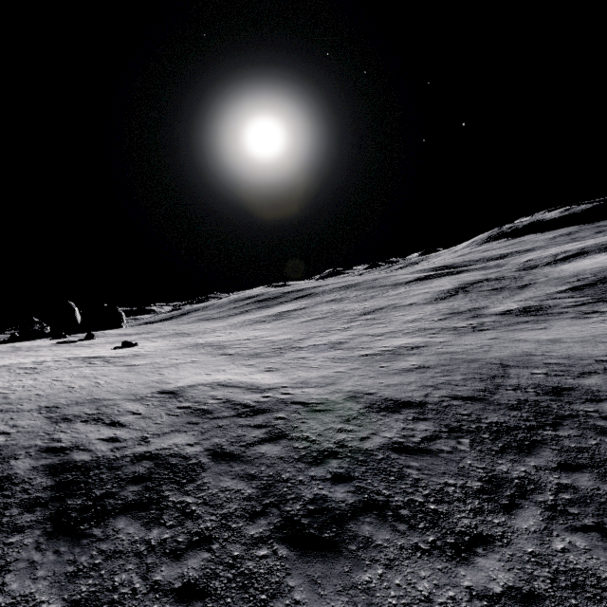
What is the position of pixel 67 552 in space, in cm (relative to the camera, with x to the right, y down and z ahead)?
(-521, 550, 670)

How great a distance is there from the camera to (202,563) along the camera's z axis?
20.6 ft

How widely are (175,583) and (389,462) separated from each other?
5.80 m

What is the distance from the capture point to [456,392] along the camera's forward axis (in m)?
12.4

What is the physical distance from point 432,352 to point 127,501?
15709mm

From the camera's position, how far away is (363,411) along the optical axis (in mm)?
11984

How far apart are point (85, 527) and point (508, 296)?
35246mm

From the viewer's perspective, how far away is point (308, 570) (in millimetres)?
6031

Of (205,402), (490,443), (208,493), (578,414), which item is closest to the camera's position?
(208,493)

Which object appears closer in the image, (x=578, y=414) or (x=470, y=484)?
(x=470, y=484)

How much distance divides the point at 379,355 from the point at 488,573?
1330cm

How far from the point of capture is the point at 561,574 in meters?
5.39

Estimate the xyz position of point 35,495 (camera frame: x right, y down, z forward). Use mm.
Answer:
(-7387, 5295, 8367)

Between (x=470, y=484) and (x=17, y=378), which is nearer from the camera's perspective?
(x=470, y=484)

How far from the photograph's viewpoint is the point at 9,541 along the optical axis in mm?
7008

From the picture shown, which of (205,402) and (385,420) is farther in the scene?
(205,402)

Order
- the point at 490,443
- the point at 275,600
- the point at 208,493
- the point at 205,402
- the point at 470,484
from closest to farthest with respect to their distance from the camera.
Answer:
the point at 275,600
the point at 470,484
the point at 208,493
the point at 490,443
the point at 205,402

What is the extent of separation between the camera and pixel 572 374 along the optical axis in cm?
1236

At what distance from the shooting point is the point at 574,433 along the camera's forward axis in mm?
8875

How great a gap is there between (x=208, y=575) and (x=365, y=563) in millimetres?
3145

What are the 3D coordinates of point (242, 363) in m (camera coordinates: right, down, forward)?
(-4.14, 4.07, 20.52)

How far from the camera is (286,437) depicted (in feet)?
34.6

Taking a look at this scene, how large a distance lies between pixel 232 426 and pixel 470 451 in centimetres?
810
